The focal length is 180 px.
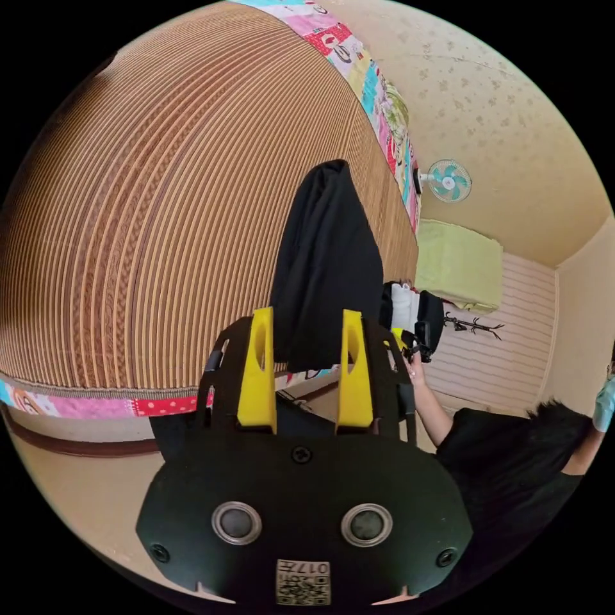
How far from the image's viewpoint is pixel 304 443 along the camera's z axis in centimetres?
4.8

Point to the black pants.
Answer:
(327, 257)

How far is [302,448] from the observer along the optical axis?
0.047 m
